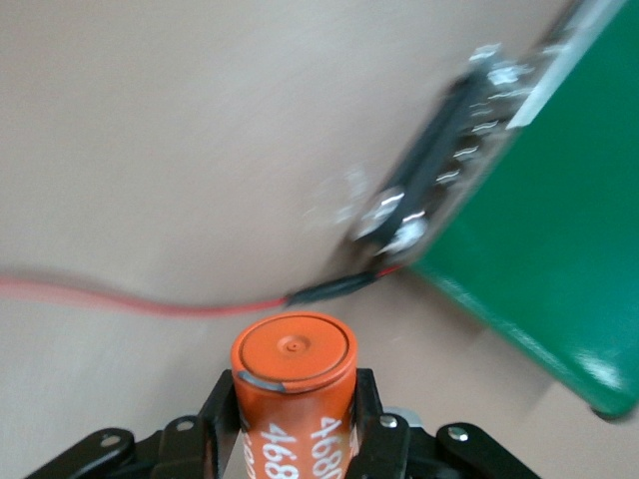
Comparing how far pixel column 147, row 449 and pixel column 102, row 16 are from the camera, the nearer is pixel column 147, row 449.
The nearer to the camera, of pixel column 49, row 313 and the orange cylinder at column 294, row 384, is the orange cylinder at column 294, row 384.
Between pixel column 102, row 16 and the orange cylinder at column 294, row 384, the distance is 21.5 cm.
In this image, the depth of pixel column 213, row 440 is roughly 12.0 cm.
Between pixel column 553, row 65 and pixel column 214, row 223, the lens is nearest to pixel column 553, row 65.
Along the camera's viewing axis, pixel column 618, row 448 is 29.2 cm out.
